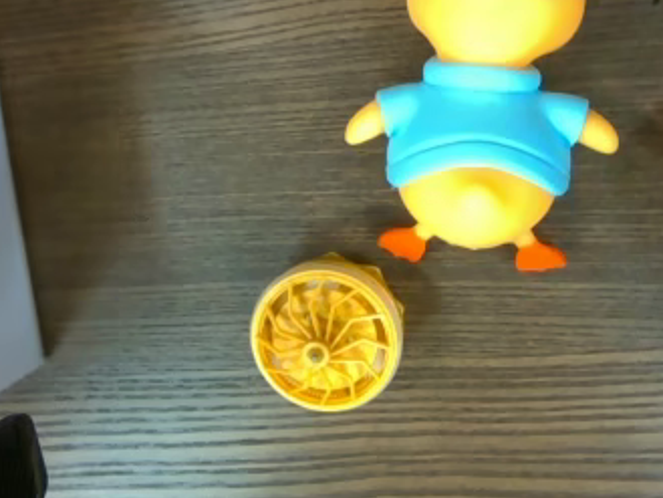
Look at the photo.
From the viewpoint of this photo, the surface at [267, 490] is 26.6 cm away.
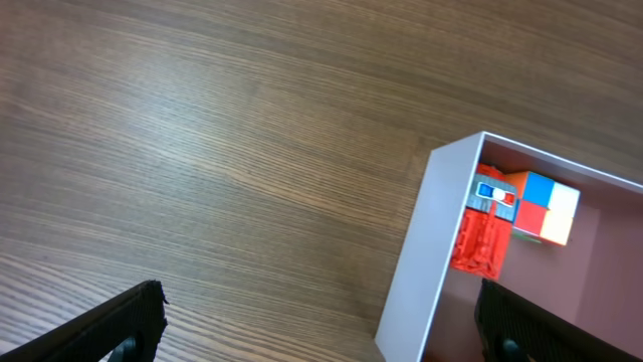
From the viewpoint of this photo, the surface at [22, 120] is 29.5 cm away.
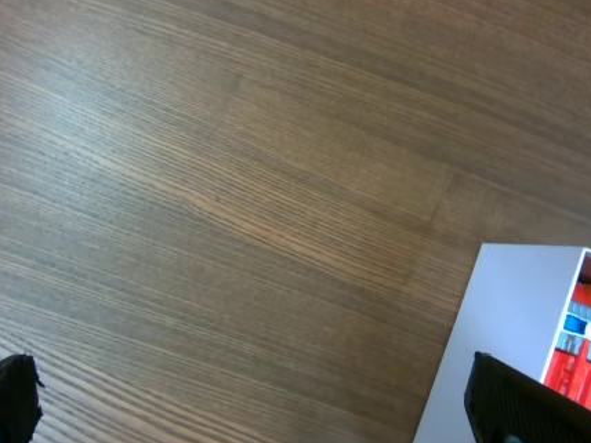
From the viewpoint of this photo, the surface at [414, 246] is 32.1 cm away.
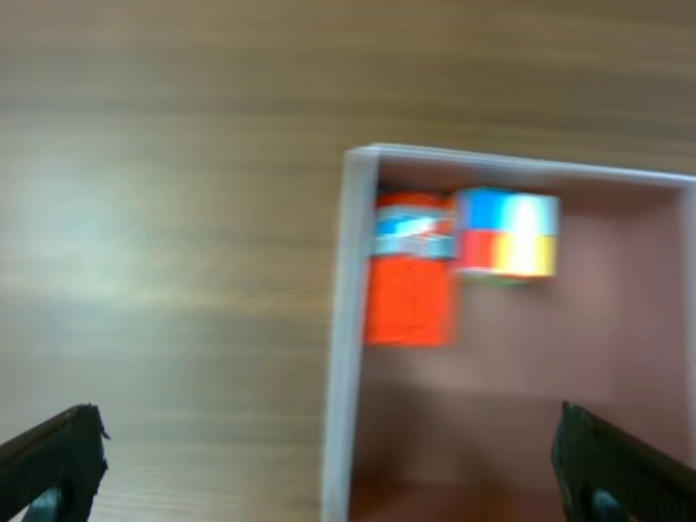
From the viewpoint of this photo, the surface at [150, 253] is 31.8 cm away.
